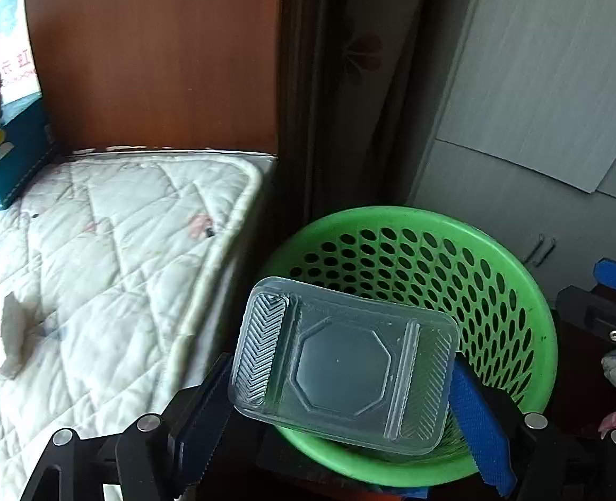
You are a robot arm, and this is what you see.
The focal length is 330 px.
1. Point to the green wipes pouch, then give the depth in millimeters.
This photo doesn't show any green wipes pouch.
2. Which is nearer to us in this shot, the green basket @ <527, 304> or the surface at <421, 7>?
The green basket @ <527, 304>
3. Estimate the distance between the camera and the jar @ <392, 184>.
There isn't a jar in this view.
